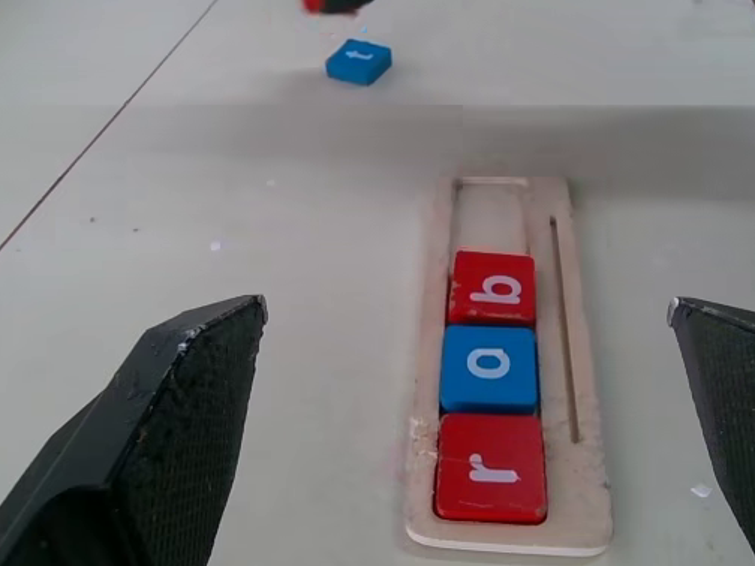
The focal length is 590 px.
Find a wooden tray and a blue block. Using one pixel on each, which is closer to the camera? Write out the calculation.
Wooden tray: at (584, 409), depth ≈ 18.9 cm
Blue block: at (360, 62), depth ≈ 34.1 cm
Comparison: 18.9 < 34.1
Answer: wooden tray
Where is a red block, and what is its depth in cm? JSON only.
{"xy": [492, 469], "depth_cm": 17.2}
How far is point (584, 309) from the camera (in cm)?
22.3
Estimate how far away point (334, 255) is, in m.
0.25
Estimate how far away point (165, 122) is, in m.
0.32
